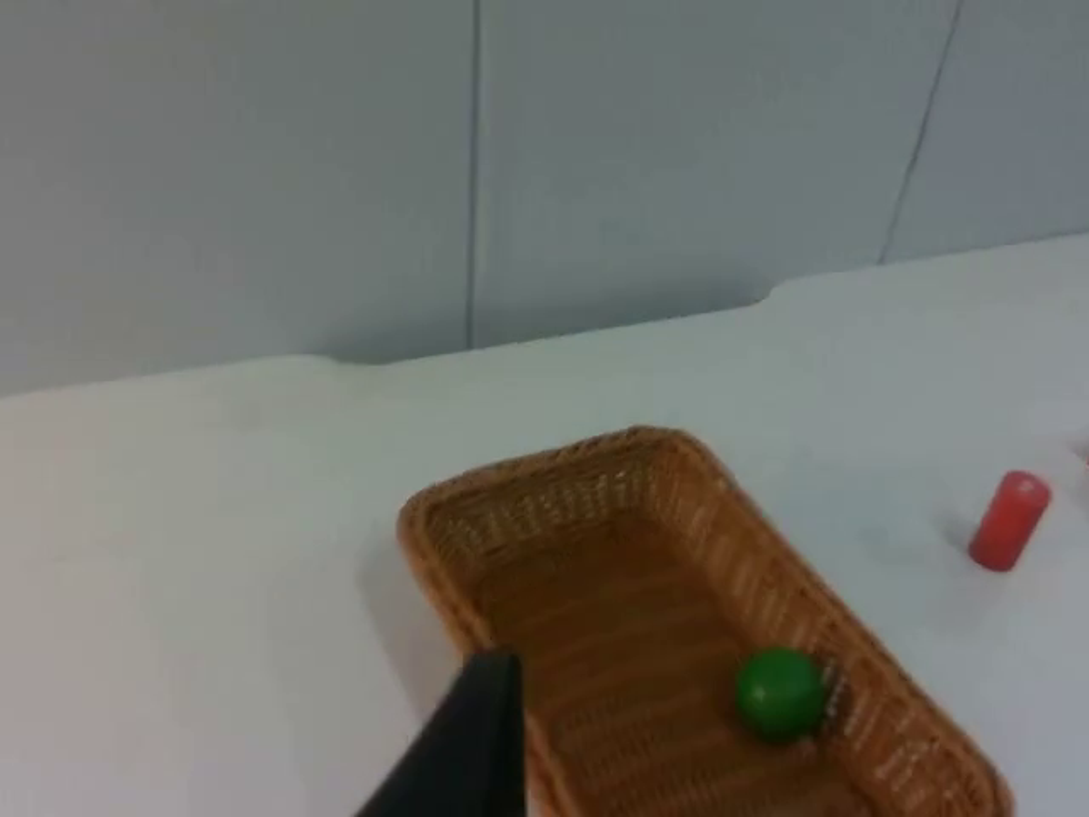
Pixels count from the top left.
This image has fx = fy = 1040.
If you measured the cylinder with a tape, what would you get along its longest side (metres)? The estimated length of the cylinder is 0.068 m.
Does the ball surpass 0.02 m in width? Yes
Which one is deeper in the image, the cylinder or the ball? Out of the ball and the cylinder, the one further from the camera is the cylinder.
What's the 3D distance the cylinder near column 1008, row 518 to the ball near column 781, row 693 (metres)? distance from the cylinder to the ball is roughly 0.223 m
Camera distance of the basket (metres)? The range from the camera to the basket is 0.618 m.
